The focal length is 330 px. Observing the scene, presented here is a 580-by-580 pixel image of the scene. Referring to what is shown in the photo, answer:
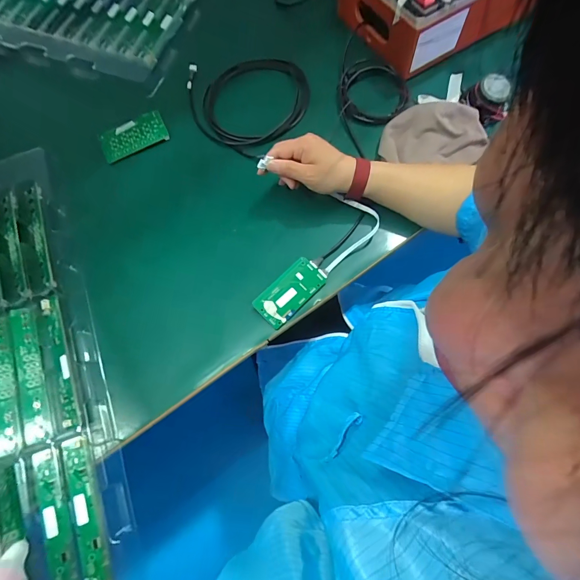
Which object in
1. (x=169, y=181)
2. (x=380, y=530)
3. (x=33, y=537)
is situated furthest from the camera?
(x=169, y=181)

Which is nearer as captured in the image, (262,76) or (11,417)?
(11,417)

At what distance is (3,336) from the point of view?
44.2 centimetres

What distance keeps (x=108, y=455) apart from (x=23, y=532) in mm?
110

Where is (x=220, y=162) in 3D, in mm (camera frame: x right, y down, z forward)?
(-111, -203, 532)

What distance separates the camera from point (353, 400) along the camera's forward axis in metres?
0.267

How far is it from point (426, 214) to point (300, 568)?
40.4 cm

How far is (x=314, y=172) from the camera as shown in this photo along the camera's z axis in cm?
42.8

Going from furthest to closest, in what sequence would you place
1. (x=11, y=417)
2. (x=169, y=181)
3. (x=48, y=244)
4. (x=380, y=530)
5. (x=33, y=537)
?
(x=169, y=181) > (x=48, y=244) > (x=11, y=417) > (x=33, y=537) > (x=380, y=530)

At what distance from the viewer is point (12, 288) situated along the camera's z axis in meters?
0.462

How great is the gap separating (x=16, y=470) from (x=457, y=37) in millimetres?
865

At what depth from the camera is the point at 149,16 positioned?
0.585m

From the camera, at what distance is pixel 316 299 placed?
0.456m

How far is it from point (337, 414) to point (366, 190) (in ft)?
0.989

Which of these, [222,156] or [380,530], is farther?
[222,156]

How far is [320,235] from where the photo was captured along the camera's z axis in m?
0.492

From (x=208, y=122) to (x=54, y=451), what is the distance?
1.653 feet

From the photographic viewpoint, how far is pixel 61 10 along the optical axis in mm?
606

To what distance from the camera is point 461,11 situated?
495 millimetres

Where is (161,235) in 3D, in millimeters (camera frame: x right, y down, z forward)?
(-196, -84, 512)

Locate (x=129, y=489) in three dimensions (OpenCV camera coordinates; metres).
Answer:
(-0.190, 0.237, 0.397)

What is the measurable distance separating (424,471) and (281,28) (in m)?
0.766
